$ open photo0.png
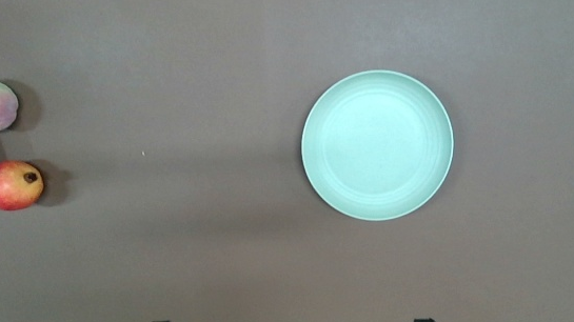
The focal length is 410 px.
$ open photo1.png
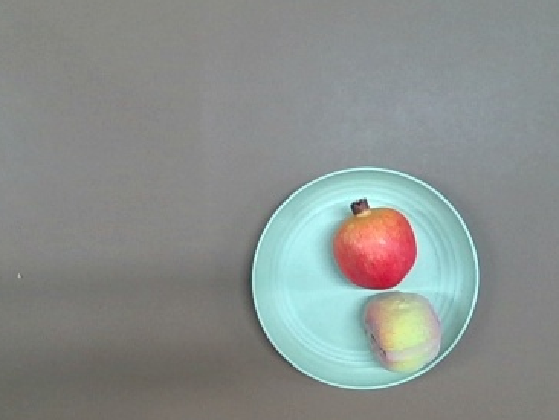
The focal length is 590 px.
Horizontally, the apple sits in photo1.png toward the right.
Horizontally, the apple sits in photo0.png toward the left.
